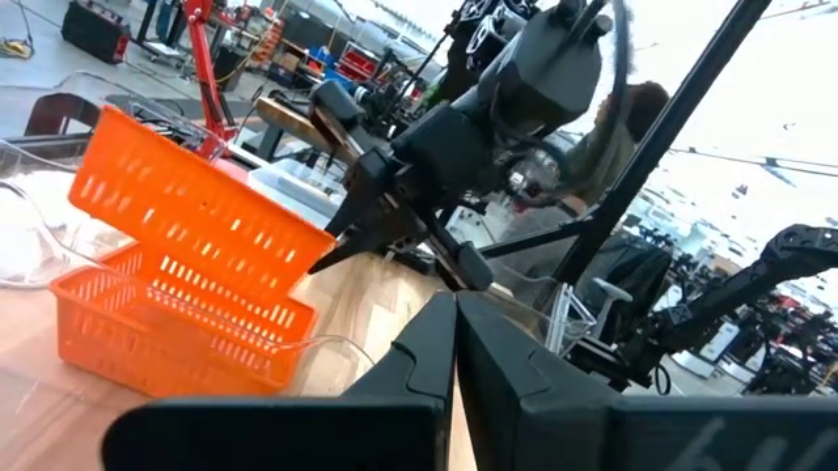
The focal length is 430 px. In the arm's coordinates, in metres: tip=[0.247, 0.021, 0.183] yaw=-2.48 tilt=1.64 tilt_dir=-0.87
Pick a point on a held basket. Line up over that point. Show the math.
Held basket: at (198, 196)
Going straight down, the gripper lands: below the image
Error right in the image ≈ -0.133 m
Error up in the image ≈ 0.157 m
Image right, in the arm's axes = (cos(yaw), sin(yaw)) = (cos(-2.48), sin(-2.48)) = (-0.789, -0.614)
Image up, in the arm's axes = (-sin(yaw), cos(yaw)) = (0.614, -0.789)
Move = error right × image right + error up × image up = -0.133 × (-0.789, -0.614) + 0.157 × (0.614, -0.789) = (0.201, -0.042) m
Target = tip + move = (0.247, 0.021) + (0.201, -0.042) = (0.448, -0.021) m
Distance to move = √(0.201² + (-0.042)²) = 0.205 m
Lined up before the move (within 0.02 m)? 0.205 ≥ 0.02, so no
